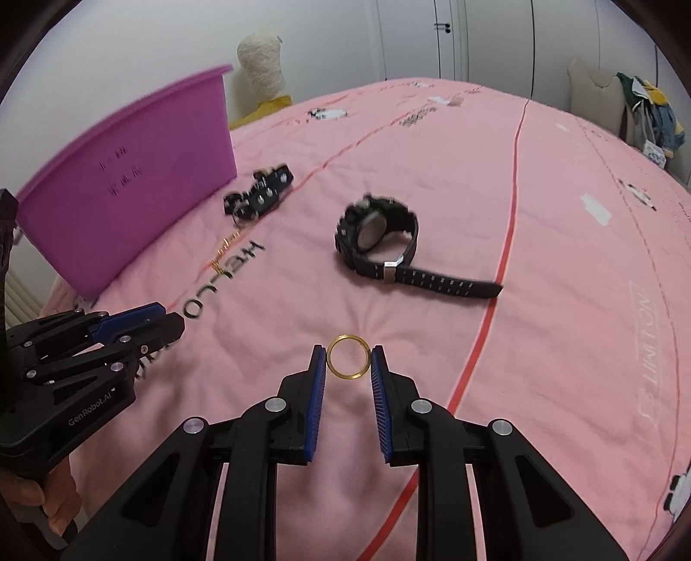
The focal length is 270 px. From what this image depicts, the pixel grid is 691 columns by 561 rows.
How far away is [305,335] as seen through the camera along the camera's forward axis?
178 mm

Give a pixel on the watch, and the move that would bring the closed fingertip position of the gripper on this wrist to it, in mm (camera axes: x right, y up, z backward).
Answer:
[380, 241], offset (28, 83, -99)

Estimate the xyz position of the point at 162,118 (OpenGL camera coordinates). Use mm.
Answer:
(-212, 202, -198)

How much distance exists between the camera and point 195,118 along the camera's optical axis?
0.236m

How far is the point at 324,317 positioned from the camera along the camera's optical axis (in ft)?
0.608

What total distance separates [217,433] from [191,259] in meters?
0.233

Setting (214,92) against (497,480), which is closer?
(497,480)

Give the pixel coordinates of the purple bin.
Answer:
[129,181]

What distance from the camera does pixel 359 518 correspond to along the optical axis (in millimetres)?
101

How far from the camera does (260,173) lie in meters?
0.285

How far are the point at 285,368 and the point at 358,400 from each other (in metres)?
0.051

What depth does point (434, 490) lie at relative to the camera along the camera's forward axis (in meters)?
0.046

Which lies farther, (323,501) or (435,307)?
(435,307)

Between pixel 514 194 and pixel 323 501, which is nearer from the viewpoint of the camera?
pixel 323 501

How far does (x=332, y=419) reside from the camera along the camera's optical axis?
0.458ft

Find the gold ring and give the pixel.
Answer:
[349, 357]

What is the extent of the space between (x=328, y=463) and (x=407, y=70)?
10.333ft

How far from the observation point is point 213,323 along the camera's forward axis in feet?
0.632

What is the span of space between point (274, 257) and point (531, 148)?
1.638ft

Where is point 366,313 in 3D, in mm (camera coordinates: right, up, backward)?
(13, -13, -183)
